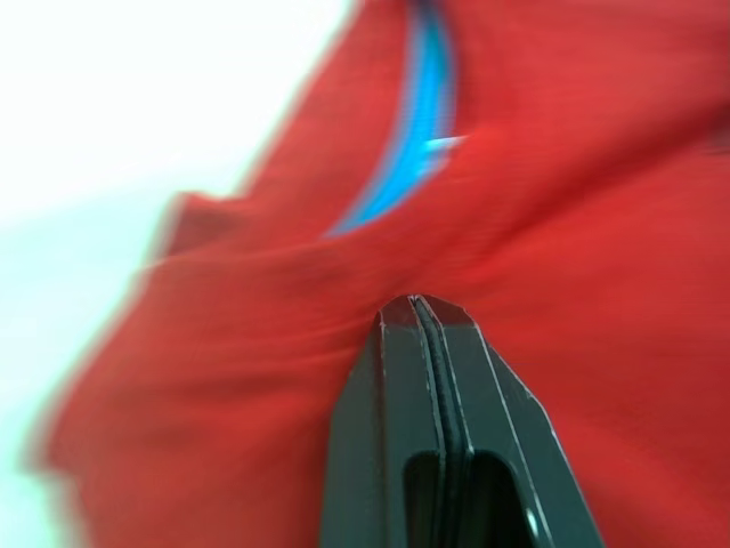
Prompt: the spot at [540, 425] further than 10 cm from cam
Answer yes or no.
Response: no

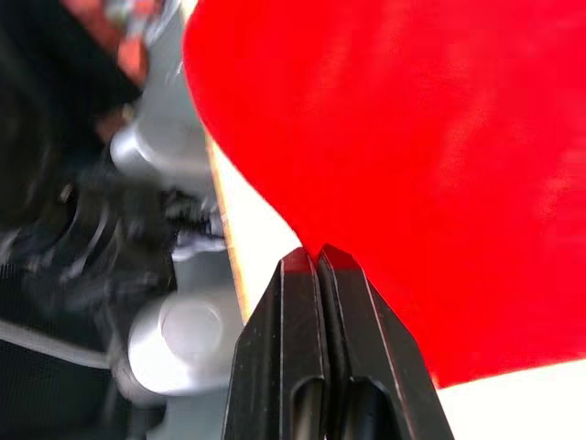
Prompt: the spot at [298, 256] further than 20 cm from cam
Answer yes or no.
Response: no

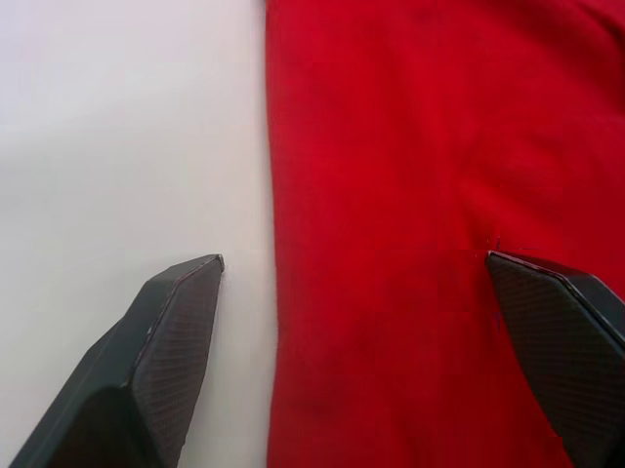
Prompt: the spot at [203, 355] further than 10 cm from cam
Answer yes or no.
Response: no

